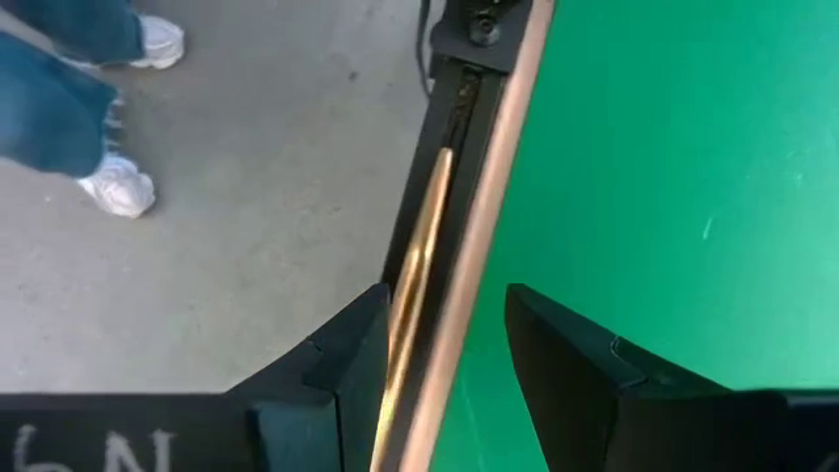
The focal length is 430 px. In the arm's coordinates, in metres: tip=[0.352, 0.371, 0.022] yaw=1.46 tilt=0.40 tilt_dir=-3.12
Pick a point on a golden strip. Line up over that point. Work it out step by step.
Golden strip: pixel (426, 249)
Where the gripper would land: (455, 305)
Offset right in the picture ~ -0.008 m
Offset up in the picture ~ 0.015 m
Picture right, in the arm's axes = (cos(yaw), sin(yaw)) = (cos(1.46), sin(1.46)) = (0.111, 0.994)
Picture up, in the arm's axes = (-sin(yaw), cos(yaw)) = (-0.994, 0.111)
Move = offset right * picture right + offset up * picture up = -0.008 * (0.111, 0.994) + 0.015 * (-0.994, 0.111) = (-0.016, -0.006) m
New position = tip + move = (0.352, 0.371) + (-0.016, -0.006) = (0.336, 0.365) m
Distance to move = sqrt((-0.016)**2 + (-0.006)**2) = 0.017 m
Already lined up (within 0.02 m)? 0.017 < 0.02, so yes
